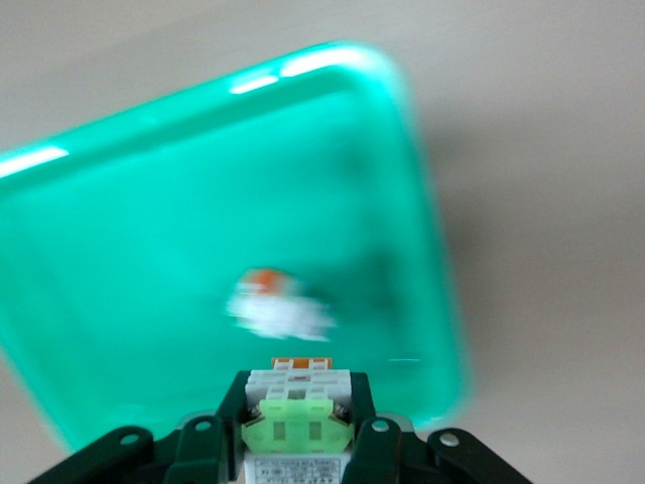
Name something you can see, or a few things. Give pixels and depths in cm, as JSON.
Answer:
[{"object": "whitish-grey green-faced button", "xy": [296, 429], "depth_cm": 12.7}]

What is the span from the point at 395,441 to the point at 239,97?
204mm

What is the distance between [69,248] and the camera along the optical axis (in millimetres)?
296

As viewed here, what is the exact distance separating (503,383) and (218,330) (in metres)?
0.229

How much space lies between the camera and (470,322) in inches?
11.27

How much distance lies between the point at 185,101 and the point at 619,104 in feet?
0.836

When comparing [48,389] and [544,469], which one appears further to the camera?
[544,469]

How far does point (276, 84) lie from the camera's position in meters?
0.229

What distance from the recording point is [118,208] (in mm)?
280

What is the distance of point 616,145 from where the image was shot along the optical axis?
0.230 metres

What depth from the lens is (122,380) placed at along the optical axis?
1.116ft

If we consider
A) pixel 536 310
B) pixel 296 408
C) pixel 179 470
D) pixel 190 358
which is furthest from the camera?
pixel 190 358

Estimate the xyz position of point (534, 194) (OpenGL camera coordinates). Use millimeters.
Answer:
(132, 33, -246)

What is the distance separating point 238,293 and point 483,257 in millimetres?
179

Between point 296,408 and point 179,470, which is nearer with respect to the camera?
point 179,470

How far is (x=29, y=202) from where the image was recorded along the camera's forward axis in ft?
0.934

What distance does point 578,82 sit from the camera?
8.63 inches

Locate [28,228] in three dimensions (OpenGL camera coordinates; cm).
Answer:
(-22.4, 1.4, -29.2)
